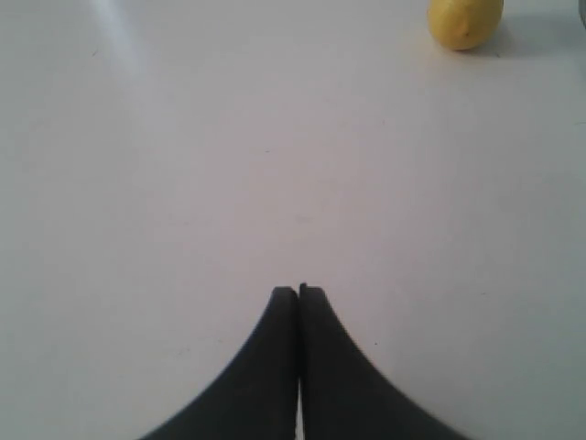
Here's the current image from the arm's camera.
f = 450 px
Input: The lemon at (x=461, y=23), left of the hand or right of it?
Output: Right, no doubt.
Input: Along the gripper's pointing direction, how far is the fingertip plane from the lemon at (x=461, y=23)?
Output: Still 10.5 inches.
